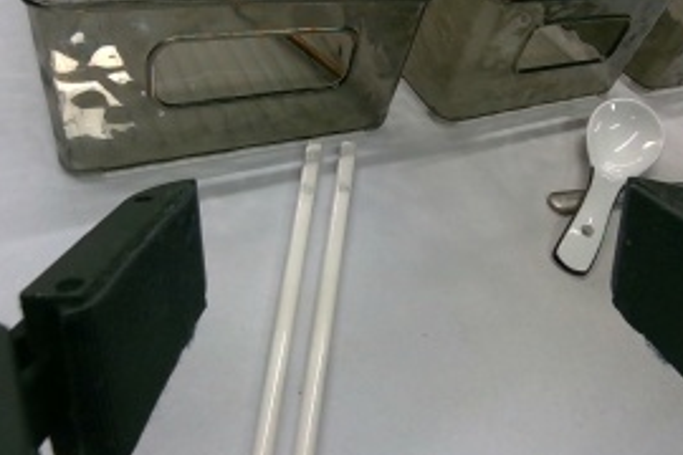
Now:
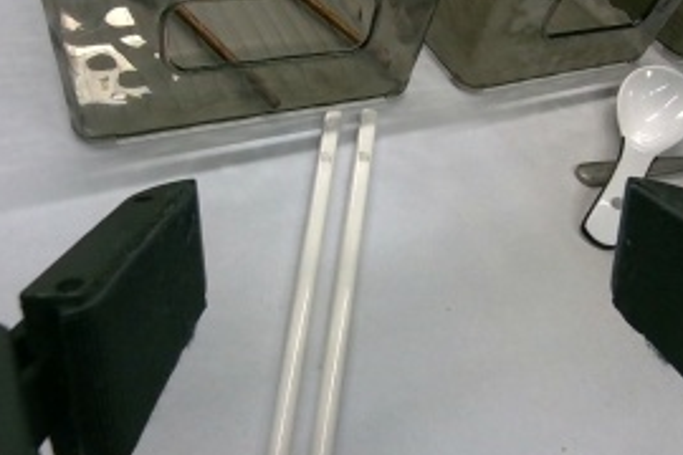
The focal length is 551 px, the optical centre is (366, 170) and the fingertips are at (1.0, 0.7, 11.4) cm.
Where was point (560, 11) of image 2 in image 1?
[531, 47]
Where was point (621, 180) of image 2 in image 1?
[589, 208]
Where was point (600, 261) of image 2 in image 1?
[571, 286]
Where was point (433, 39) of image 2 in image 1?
[410, 74]
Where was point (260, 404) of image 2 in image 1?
[241, 430]
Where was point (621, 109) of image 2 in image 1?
[590, 140]
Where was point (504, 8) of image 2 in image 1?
[477, 45]
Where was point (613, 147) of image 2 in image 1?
[583, 177]
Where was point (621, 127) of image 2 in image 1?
[590, 157]
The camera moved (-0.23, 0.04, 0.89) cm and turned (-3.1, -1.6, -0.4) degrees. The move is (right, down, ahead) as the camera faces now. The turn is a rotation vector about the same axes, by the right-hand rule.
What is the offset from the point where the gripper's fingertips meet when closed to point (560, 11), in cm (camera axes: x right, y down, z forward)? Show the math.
In image 1: (531, 47)
Lens distortion: small
Without the rotation = (531, 47) rotated by (3.1, 1.6, 0.4) degrees = (551, 15)
Shift in x = 551 - 560 = -9 px, too small to triangulate
Estimated depth ≈ 29.2 cm
Right of the camera = (x - centre x) × depth / focal length = (560 - 366) × 29.2 / 551 = 10.3 cm
Down from the camera = (y - centre y) × depth / focal length = (11 - 170) × 29.2 / 551 = -8.4 cm
From the fingertips = (right, down, depth) - fingertips = (10.3, -8.4, 29.2) - (1.0, 0.7, 11.4) = (9.3, -9.1, 17.8) cm
Between the fingers? no
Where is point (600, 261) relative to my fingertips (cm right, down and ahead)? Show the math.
In image 1: (571, 286)
Lens distortion: small, but the parallax is too slight for a reliable depth
Estimated depth ≈ 23.0 cm
Right of the camera = (x - centre x) × depth / focal length = (600 - 366) × 23.0 / 551 = 9.8 cm
Down from the camera = (y - centre y) × depth / focal length = (261 - 170) × 23.0 / 551 = 3.8 cm
From the fingertips = (right, down, depth) - fingertips = (9.8, 3.8, 23.0) - (1.0, 0.7, 11.4) = (8.8, 3.1, 11.6) cm
Between the fingers? no
